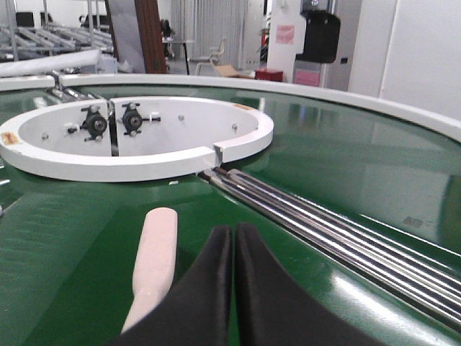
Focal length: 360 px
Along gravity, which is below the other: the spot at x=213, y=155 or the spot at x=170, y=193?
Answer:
the spot at x=170, y=193
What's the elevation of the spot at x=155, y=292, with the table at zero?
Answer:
~5.8 centimetres
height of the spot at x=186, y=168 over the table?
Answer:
~1.9 centimetres
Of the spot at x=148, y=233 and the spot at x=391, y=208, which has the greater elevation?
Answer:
the spot at x=148, y=233
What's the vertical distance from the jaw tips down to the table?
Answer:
~20.1 centimetres
